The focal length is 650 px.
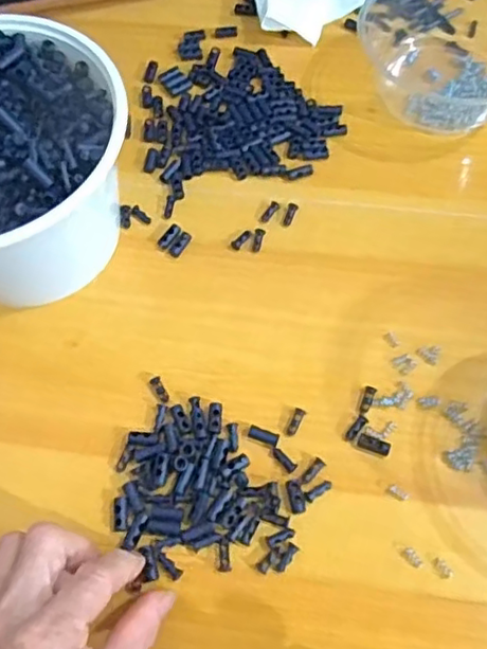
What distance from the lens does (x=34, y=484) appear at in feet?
1.248

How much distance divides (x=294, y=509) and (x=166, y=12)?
1.362 ft

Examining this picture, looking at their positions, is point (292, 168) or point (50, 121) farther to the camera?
point (292, 168)

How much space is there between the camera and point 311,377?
40.4 centimetres

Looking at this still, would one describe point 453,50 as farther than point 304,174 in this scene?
Yes

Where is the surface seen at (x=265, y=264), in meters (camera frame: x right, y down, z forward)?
(0.015, -0.041, 0.437)

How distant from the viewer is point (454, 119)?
1.575 ft

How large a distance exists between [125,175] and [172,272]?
87mm

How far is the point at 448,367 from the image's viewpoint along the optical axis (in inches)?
16.05

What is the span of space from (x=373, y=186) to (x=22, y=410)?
28.2 cm

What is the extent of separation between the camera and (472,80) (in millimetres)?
495

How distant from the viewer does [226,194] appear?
45.9 cm

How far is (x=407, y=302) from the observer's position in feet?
1.397

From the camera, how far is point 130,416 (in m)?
0.396

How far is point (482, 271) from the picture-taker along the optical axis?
17.41 inches

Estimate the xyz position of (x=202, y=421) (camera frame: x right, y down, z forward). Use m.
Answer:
(-0.024, 0.058, 0.389)

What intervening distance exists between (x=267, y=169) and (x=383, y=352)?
15.8 centimetres

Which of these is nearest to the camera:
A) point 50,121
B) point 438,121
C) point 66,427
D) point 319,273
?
point 50,121

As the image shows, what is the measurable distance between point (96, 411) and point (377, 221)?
22.8 cm

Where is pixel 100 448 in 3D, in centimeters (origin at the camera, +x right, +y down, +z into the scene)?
(-8.6, 7.4, 38.9)

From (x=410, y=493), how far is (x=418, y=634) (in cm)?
7.0

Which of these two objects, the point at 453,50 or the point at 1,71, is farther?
the point at 453,50

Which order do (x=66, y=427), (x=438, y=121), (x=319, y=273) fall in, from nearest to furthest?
(x=66, y=427) < (x=319, y=273) < (x=438, y=121)
